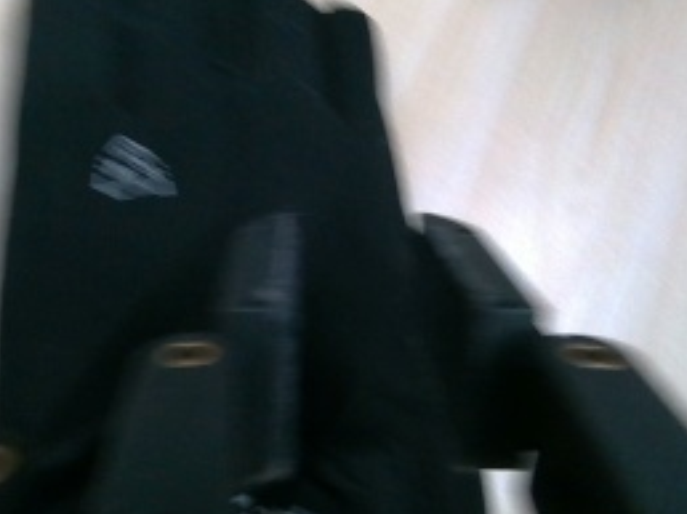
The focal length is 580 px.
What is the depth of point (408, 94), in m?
0.196
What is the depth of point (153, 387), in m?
0.063
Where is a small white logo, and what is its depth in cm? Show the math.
Pixel: (131, 177)
Edge pixels: (96, 156), (175, 195)
Span in pixels = √((175 - 96)² + (195 - 156)²) = 88 px
True span ≈ 2.4 cm
Depth = focal length × true span / span in pixels = 580 × 2.4 / 88 = 15.8 cm
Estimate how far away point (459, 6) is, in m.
0.217
